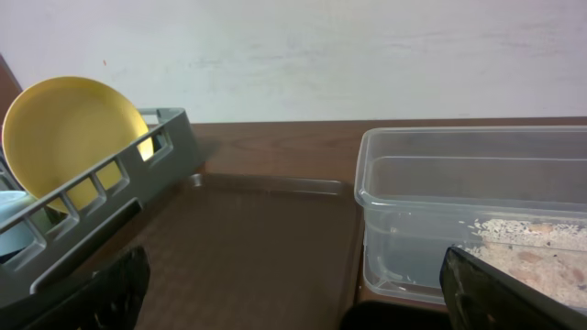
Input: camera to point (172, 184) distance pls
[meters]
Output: About 0.472 meters.
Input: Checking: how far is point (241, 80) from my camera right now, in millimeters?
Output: 625 millimeters.
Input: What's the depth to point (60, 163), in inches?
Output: That's 14.4 inches.
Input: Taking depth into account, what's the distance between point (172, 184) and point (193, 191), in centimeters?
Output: It comes to 3.9 centimeters.
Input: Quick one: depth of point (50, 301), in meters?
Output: Roughly 0.060 meters.
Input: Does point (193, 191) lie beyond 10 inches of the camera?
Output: yep
